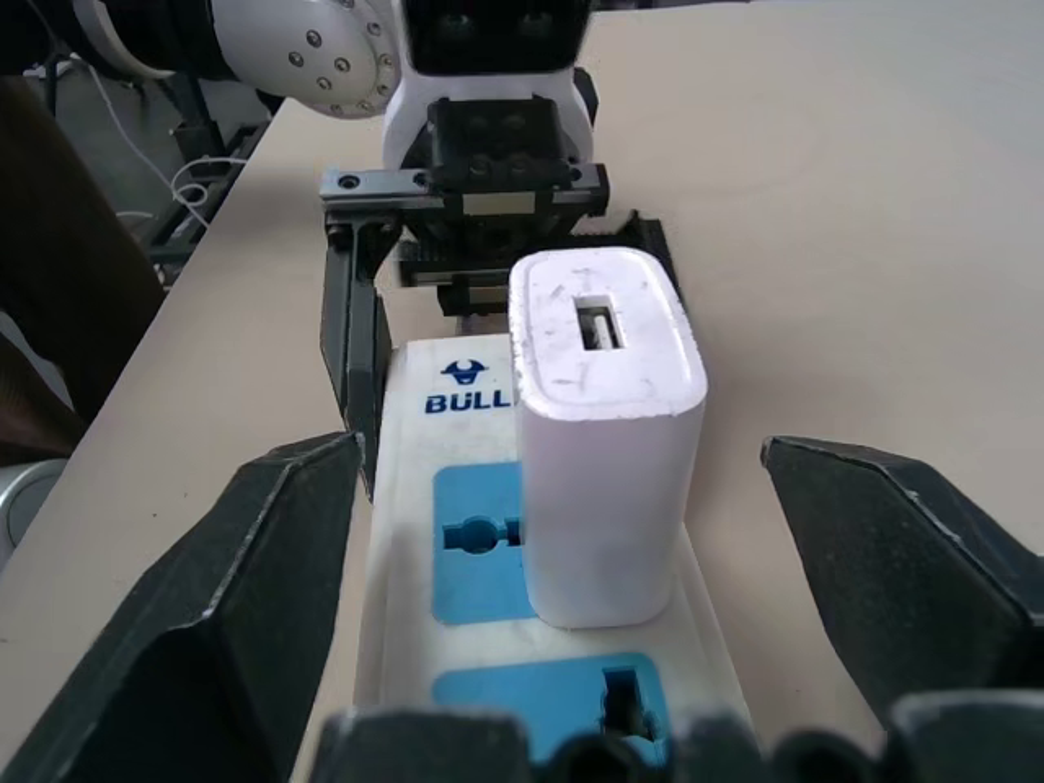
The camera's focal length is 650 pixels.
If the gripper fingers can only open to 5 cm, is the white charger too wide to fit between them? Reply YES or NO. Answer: NO
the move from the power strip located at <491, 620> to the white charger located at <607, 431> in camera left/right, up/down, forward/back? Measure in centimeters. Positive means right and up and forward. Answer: 1.5, 3.1, -2.4
